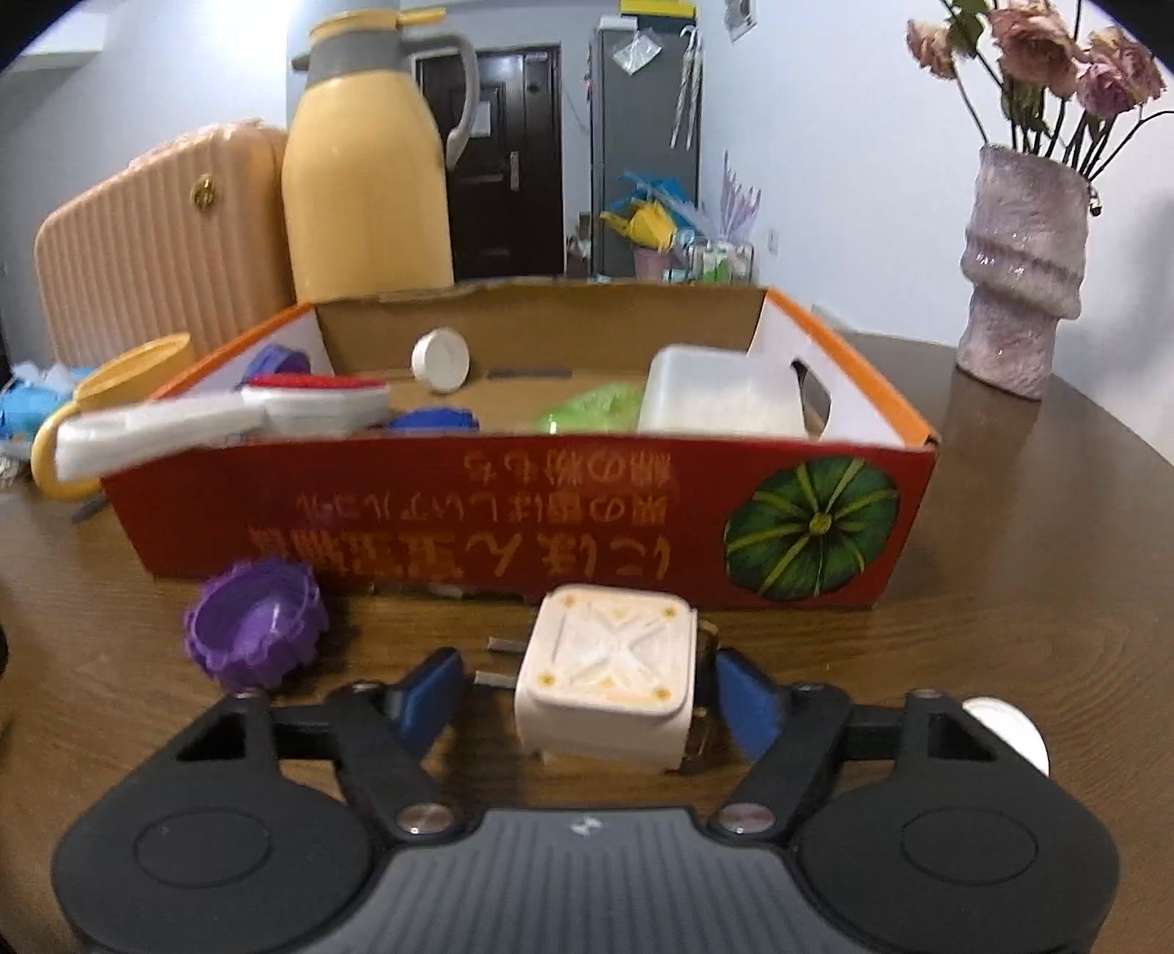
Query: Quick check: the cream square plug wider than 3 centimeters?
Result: Yes.
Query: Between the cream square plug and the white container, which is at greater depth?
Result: The white container is further.
